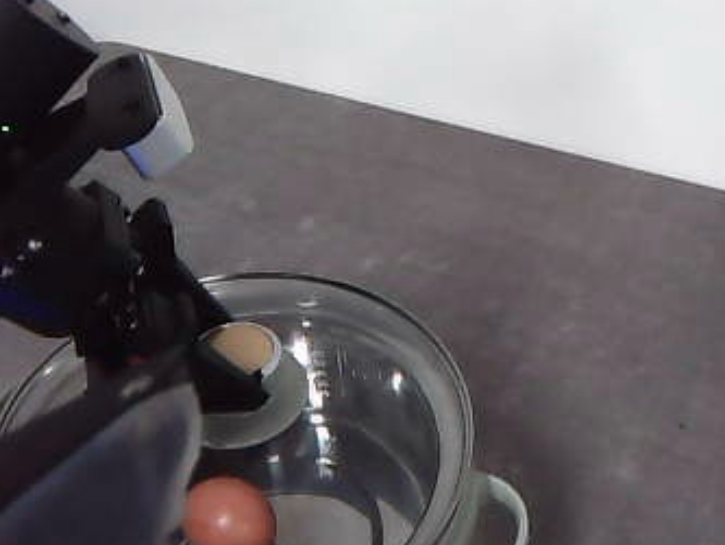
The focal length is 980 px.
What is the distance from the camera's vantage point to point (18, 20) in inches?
14.52

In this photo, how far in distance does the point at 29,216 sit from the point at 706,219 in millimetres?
607

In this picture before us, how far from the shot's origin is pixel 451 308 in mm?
782

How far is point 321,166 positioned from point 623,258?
0.995ft

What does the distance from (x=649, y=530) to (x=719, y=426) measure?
0.102m

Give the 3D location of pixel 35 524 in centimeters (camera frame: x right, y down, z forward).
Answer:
(-3.0, 2.3, 10.0)

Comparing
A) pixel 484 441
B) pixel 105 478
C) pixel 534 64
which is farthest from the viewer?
pixel 534 64

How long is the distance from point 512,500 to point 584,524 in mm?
146

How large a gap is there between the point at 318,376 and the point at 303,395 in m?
0.091

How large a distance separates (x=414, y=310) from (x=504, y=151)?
0.755ft

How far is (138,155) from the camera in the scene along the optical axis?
16.10 inches

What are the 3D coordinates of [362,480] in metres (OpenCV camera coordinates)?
(0.001, 0.126, 0.621)

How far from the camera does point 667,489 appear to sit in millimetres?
642

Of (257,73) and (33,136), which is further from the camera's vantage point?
(257,73)

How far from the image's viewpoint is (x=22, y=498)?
0.097m

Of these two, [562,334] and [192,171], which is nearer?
[562,334]

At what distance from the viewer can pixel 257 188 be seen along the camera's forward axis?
36.29 inches

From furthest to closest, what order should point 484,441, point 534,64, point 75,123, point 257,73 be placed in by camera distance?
point 257,73
point 534,64
point 484,441
point 75,123

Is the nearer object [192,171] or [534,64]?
[534,64]

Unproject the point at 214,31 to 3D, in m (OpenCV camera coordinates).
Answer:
(-0.157, -0.256, 1.059)

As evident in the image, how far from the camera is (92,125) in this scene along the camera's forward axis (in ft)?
1.308

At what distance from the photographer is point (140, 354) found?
477 mm

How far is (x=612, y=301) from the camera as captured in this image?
0.771m
